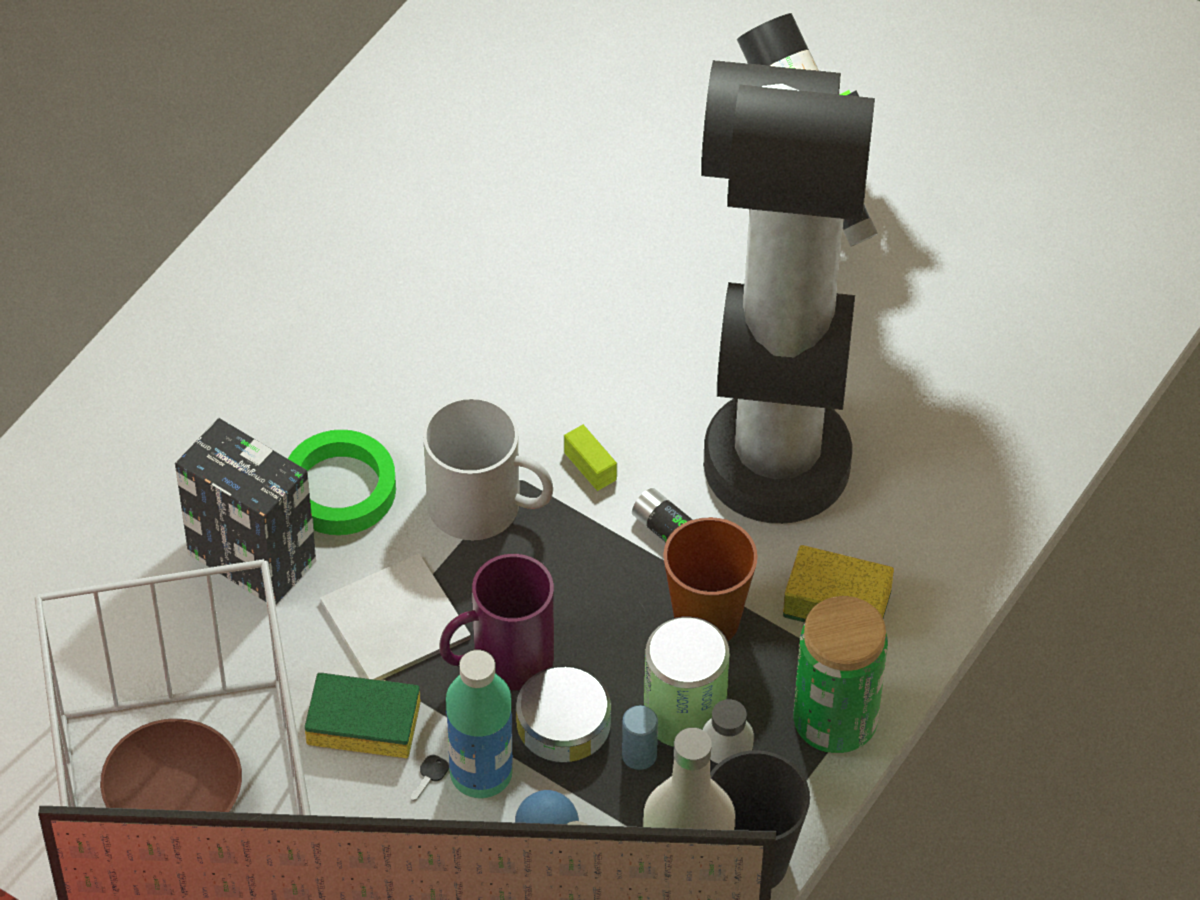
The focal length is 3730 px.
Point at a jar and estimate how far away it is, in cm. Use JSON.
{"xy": [840, 674], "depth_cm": 325.1}
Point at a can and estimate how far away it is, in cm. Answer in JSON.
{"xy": [685, 675], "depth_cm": 327.7}
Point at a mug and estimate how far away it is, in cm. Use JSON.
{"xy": [509, 618], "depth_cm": 342.5}
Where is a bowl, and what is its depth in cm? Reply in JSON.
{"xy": [172, 768], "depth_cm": 334.2}
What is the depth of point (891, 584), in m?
3.443
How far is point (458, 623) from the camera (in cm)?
332.4
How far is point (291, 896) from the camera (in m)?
2.853
